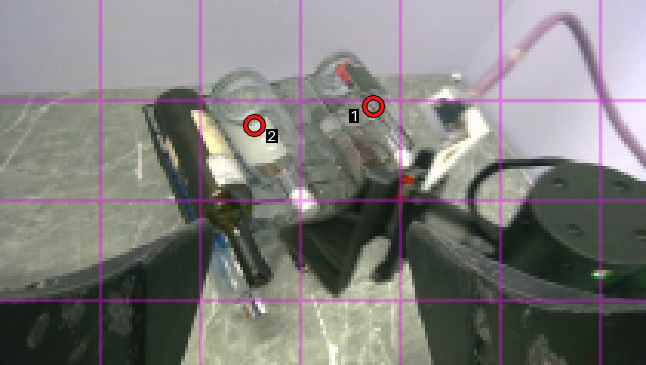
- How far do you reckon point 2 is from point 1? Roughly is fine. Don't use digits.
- Nineteen centimetres.
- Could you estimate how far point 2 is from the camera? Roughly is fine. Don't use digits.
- Fifty-one centimetres.
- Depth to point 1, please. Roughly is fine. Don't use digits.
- Fifty-one centimetres.
